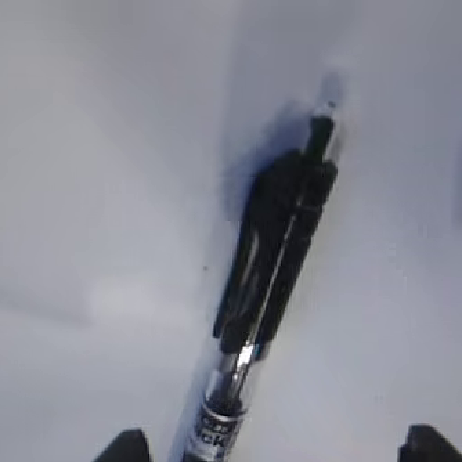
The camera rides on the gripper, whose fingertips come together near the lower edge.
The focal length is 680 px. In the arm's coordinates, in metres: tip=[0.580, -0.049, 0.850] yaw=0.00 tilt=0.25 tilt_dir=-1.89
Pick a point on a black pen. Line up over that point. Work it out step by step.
Black pen: at (259, 296)
Where the gripper would land: (281, 309)
Error right in the picture ≈ -0.005 m
Error up in the picture ≈ 0.003 m
Picture right, in the arm's axes = (cos(yaw), sin(yaw)) = (cos(0.00), sin(0.00)) = (1.000, 0.000)
Picture up, in the arm's axes = (-sin(yaw), cos(yaw)) = (0.000, 1.000)
Move = error right × picture right + error up × picture up = -0.005 × (1.000, 0.000) + 0.003 × (0.000, 1.000) = (-0.005, 0.003) m
Goal = tip + move = (0.580, -0.049) + (-0.005, 0.003) = (0.575, -0.046) m
Distance to move = √((-0.005)² + 0.003²) = 0.006 m
Lined up already (within 0.02 m)? 0.006 < 0.02, so yes
